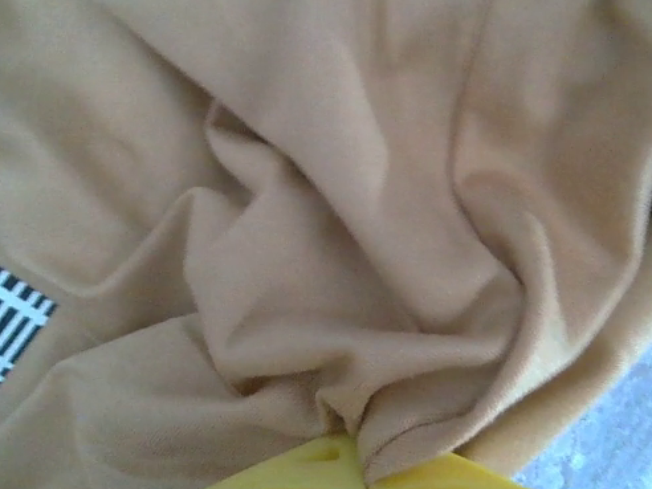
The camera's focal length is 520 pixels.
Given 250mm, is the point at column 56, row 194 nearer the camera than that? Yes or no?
yes
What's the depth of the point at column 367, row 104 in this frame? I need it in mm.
Its depth is about 86mm.
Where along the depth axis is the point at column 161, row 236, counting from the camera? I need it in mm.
Looks like 117mm.
